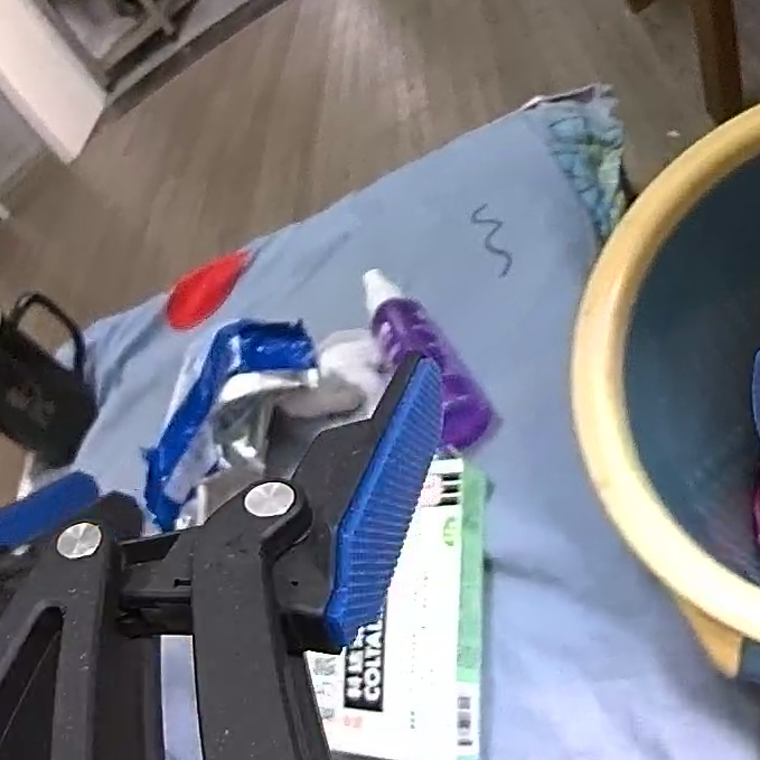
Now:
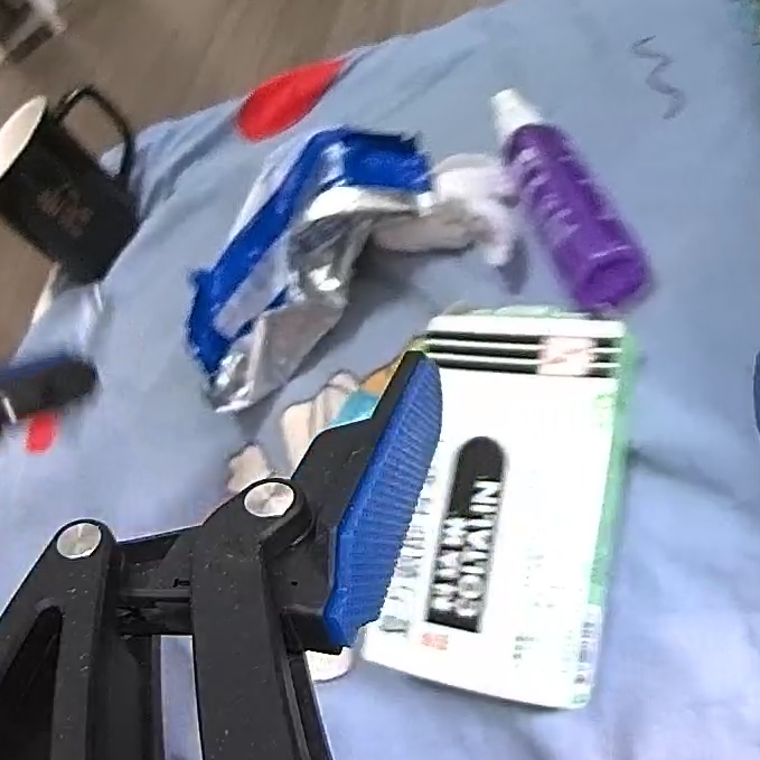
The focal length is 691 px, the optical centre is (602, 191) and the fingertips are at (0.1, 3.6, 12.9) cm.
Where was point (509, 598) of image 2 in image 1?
[401, 683]
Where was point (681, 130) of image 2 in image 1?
[512, 285]
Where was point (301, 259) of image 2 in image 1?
[222, 434]
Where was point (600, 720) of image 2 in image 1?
out of view
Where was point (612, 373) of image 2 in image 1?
[458, 500]
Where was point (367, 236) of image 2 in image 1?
[273, 409]
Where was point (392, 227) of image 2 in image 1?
[291, 399]
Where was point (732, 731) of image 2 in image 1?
out of view
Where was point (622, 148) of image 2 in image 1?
[466, 309]
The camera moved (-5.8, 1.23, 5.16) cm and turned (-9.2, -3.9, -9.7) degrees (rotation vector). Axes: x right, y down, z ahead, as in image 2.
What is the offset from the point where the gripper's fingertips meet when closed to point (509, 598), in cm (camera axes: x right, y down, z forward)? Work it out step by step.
In image 1: (401, 683)
Lens distortion: too large to triangulate
Depth ≈ 17.4 cm
Right of the camera ≈ -2.7 cm
Down from the camera ≈ 11.8 cm
Offset = (right, down, depth) − fingertips = (-2.7, 11.8, 17.4) − (0.1, 3.6, 12.9) = (-2.8, 8.2, 4.5) cm
Is that point where the fingertips would close? no
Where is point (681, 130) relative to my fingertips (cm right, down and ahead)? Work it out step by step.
In image 1: (512, 285)
Lens distortion: small
Without the rotation = (512, 285) rotated by (9.2, 3.9, 9.7) degrees = (555, 161)
Parallax in x = 555 − 681 = -126 px
Pixels from centre = 555 − 602 = -47 px
Depth = (focal length × move right − pixels from centre × move ahead) ÷ parallax = (691 × (-5.8) − (-47) × 5.16) ÷ (-126) = (-4007.8 − (-242.52)) ÷ (-126) = -3765.28 ÷ (-126) = 29.9 cm
Right of the camera = (x − centre x) × depth ÷ focal length = (681 − 602) × 29.9 ÷ 691 = 3.4 cm
Down from the camera = (y − centre y) × depth ÷ focal length = (130 − 191) × 29.9 ÷ 691 = -2.6 cm
Offset = (right, down, depth) − fingertips = (3.4, -2.6, 29.9) − (0.1, 3.6, 12.9) = (3.3, -6.2, 17.0) cm
Is that point where the fingertips would close? no
